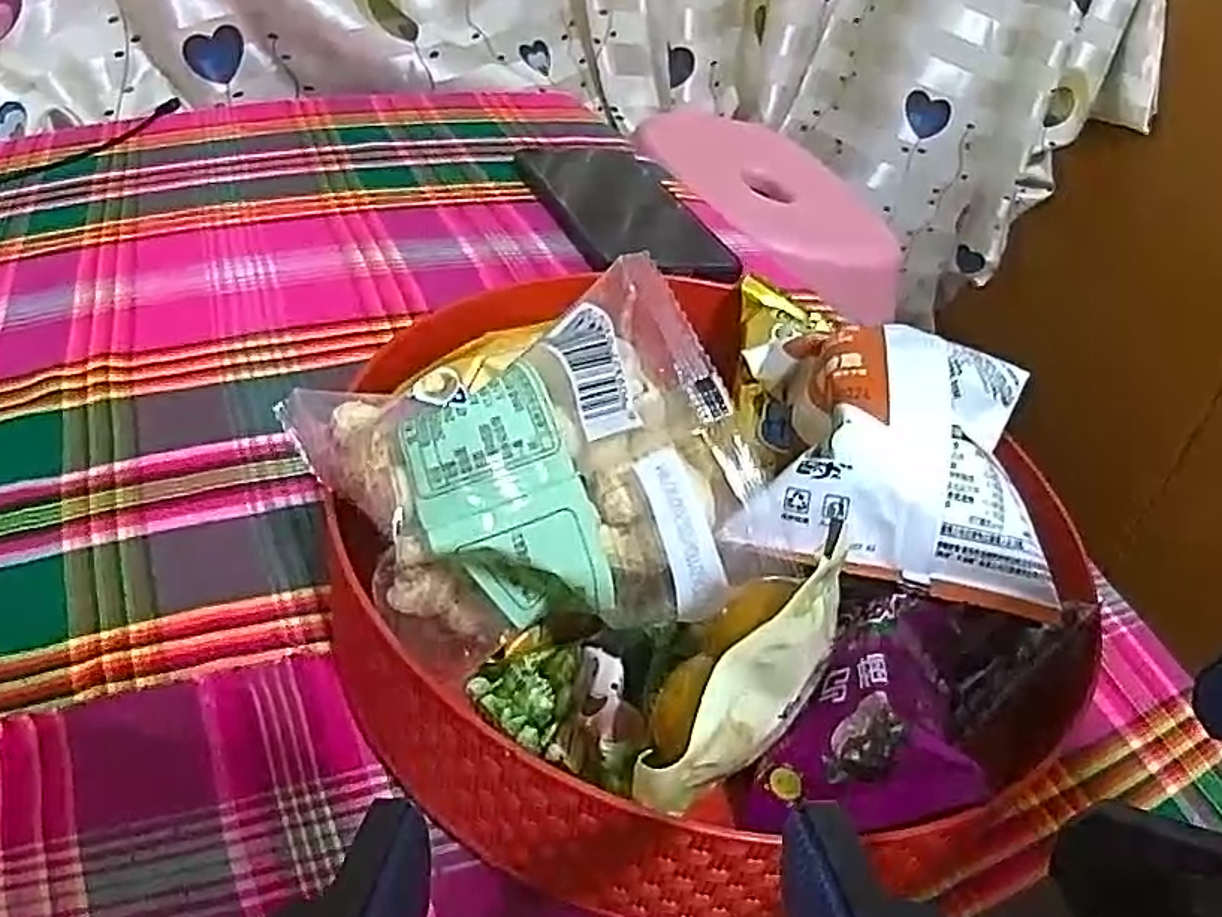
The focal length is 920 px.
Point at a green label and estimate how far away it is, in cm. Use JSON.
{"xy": [491, 468], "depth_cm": 17.4}
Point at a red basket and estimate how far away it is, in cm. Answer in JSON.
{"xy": [557, 832], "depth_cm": 17.9}
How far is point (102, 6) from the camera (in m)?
0.524
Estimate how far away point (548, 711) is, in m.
0.206
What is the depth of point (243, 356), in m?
0.331
